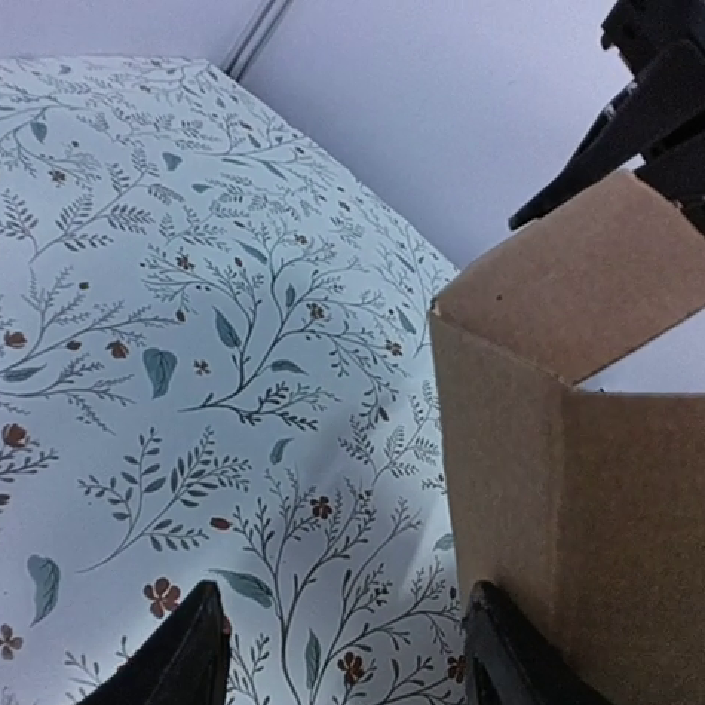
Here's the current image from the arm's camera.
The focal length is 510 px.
Input: My fingers need to get to the cardboard at 650,526. Left or right, up or down, forward or back, by how much each? I need it in inches.
Output: Move 1.7 inches right, 1.5 inches up and 0.7 inches back.
